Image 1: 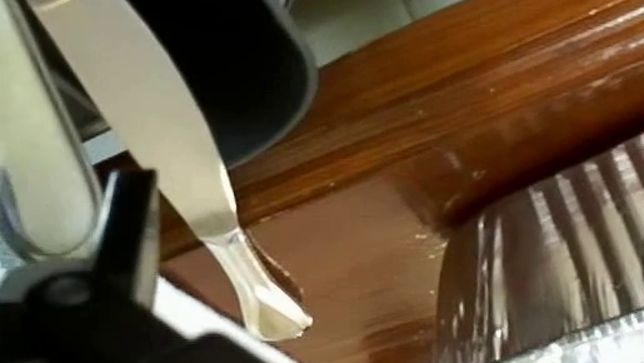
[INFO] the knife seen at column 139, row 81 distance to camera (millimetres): 209
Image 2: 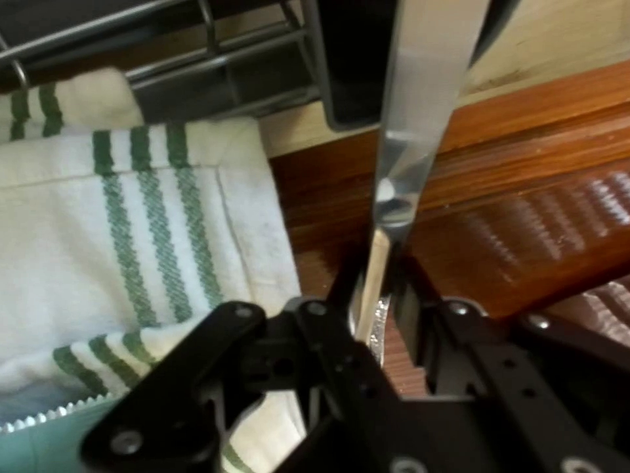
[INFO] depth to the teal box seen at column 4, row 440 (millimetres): 141
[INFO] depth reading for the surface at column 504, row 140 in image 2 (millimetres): 164
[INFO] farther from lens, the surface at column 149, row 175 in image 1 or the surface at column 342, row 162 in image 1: surface at column 342, row 162 in image 1
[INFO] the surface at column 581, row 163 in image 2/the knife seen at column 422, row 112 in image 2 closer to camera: knife seen at column 422, row 112 in image 2
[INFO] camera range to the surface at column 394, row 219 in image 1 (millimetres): 325
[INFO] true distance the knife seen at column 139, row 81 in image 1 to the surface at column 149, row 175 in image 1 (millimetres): 65
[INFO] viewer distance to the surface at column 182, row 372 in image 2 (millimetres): 99
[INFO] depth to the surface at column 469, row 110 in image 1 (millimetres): 284
